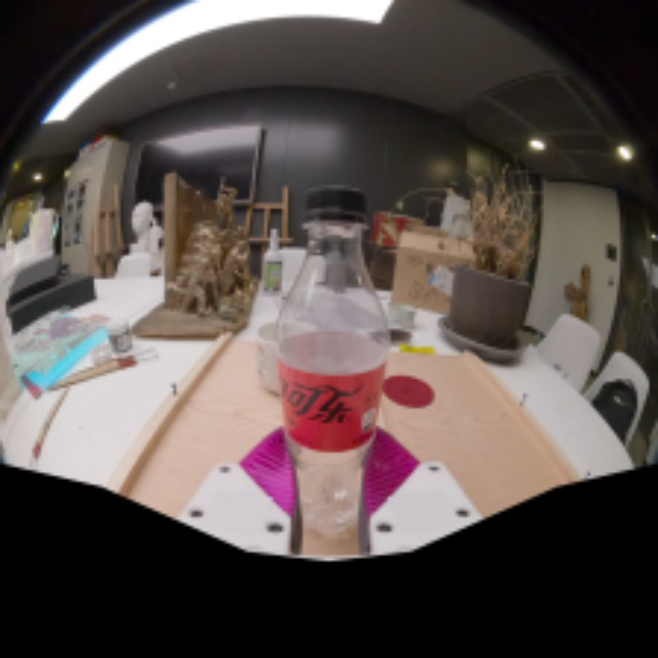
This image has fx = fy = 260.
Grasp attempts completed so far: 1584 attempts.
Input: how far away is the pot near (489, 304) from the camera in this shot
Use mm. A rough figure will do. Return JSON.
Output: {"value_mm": 508}
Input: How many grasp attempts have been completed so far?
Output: A total of 1584 grasp attempts have been completed so far.
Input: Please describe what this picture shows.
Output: A gripper holds a clear plastic bottle above a wooden board on a white table, in a dark-walled room containing a potted dried plant, a sculpture, a cardboard box and easels.
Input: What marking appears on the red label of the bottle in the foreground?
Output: Large black Chinese characters
